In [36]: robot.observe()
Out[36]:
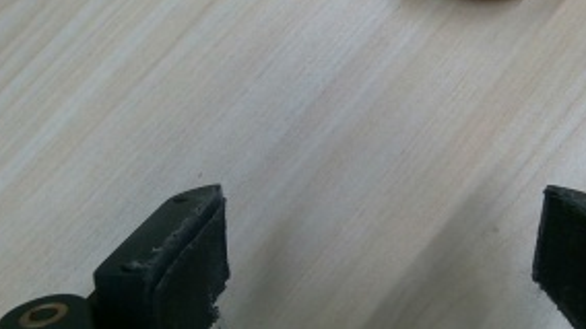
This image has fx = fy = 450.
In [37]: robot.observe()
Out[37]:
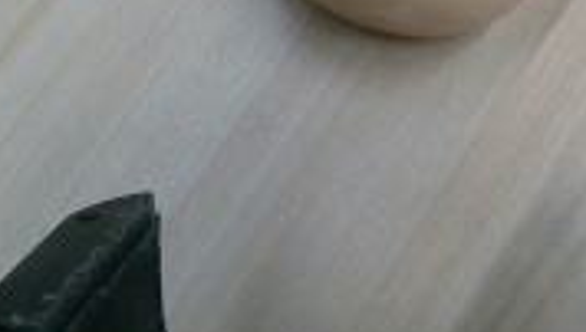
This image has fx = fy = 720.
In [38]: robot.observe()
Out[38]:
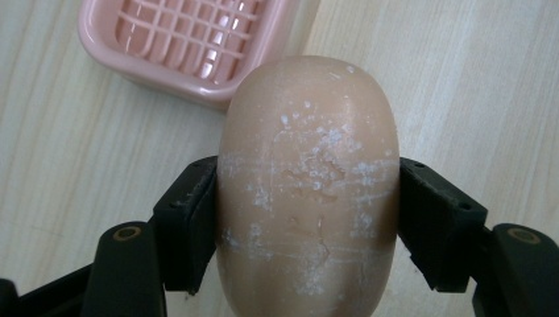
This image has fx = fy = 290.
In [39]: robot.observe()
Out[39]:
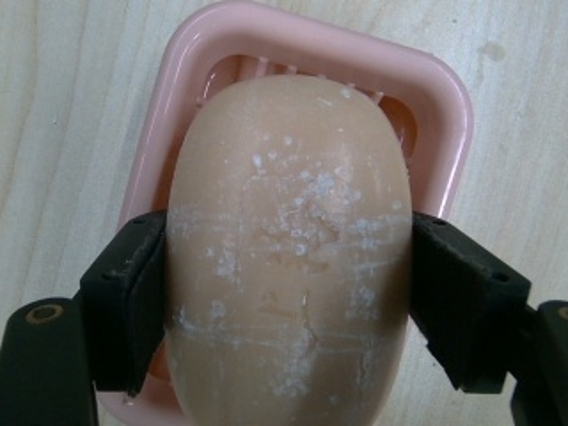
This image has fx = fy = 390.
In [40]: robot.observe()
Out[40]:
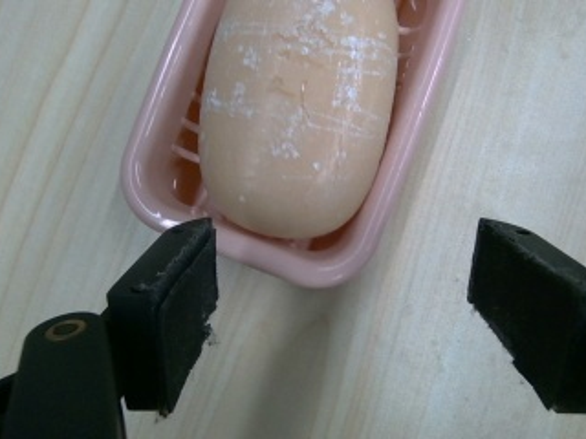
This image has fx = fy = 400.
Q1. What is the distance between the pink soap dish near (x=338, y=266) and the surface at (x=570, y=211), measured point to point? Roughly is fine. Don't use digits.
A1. four inches

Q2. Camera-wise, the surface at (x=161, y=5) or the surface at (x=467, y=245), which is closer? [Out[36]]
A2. the surface at (x=467, y=245)

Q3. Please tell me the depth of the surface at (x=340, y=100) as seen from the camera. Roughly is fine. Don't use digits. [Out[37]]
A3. five inches

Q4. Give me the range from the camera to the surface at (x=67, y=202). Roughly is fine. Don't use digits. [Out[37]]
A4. five inches

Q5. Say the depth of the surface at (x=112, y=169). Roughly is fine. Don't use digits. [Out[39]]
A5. five inches

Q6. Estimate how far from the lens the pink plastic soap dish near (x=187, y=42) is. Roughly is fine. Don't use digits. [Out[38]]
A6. five inches

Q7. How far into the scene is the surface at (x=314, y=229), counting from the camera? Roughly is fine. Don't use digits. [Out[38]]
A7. three inches

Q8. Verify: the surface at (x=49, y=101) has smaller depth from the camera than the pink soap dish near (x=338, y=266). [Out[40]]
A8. no

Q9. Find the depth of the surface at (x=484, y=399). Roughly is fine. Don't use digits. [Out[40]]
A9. six inches

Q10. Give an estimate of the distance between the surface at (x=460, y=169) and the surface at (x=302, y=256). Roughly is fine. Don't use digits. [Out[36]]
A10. two inches

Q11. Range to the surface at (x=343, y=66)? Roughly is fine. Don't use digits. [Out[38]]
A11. three inches

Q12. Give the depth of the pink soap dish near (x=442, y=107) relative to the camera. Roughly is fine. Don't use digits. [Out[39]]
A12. four inches

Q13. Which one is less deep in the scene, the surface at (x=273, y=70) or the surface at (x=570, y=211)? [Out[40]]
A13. the surface at (x=273, y=70)

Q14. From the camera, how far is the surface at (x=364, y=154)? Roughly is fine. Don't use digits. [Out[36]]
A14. five inches

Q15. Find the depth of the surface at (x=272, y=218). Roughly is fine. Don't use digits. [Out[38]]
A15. three inches

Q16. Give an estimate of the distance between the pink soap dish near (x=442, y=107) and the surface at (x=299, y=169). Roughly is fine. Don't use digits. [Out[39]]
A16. two inches

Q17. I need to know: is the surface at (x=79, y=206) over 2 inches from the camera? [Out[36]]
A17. yes

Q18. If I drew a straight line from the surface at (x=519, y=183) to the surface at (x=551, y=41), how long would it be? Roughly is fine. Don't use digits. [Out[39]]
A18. two inches

